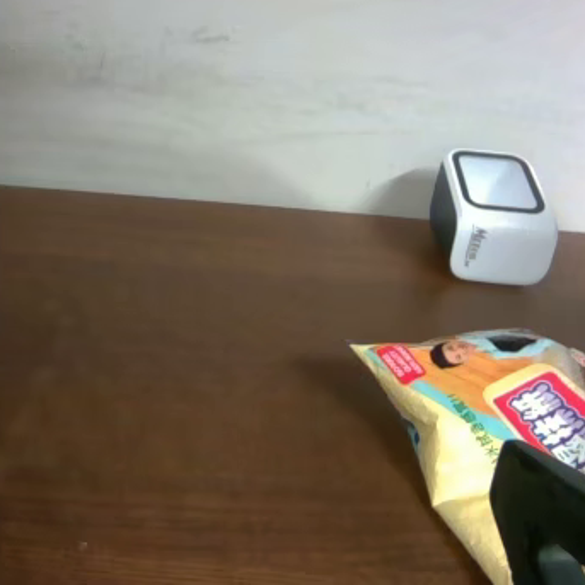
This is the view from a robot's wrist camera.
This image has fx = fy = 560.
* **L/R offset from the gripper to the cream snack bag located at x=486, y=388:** Right by 5.8 inches
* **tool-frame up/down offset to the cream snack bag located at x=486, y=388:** Down by 4.7 inches
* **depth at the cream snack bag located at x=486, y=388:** 12.2 inches
